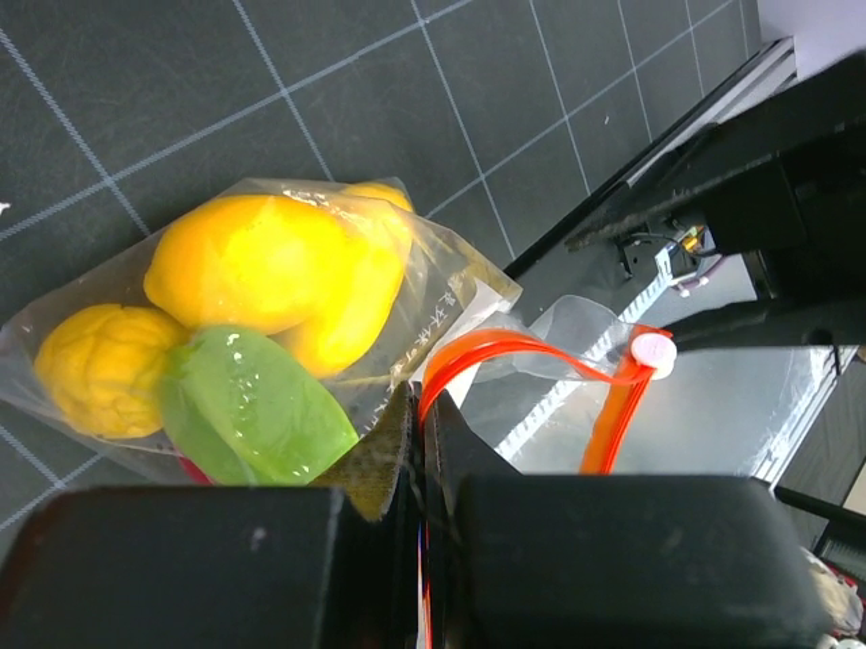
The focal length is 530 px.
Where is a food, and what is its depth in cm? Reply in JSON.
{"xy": [100, 364], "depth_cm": 21.6}
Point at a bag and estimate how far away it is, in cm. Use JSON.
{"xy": [268, 318], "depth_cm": 22.2}
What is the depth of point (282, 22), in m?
0.29
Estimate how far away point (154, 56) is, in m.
0.26
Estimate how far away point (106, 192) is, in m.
0.25
